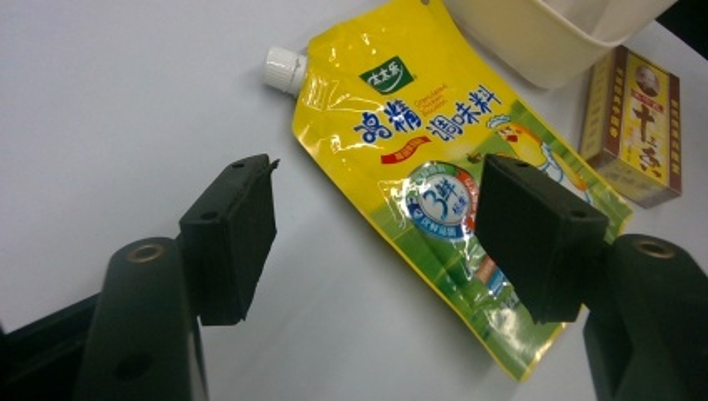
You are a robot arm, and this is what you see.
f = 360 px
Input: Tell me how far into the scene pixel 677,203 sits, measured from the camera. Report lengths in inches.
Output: I'd estimate 10.2 inches.
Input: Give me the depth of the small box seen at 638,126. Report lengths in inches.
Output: It's roughly 9.6 inches from the lens.
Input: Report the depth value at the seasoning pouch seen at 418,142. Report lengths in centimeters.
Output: Around 19.5 centimeters.
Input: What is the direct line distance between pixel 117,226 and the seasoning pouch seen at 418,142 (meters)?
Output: The distance is about 0.146 meters.
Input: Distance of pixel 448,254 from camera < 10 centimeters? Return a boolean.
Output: False
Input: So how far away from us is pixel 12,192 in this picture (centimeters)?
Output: Its depth is about 14.4 centimeters.
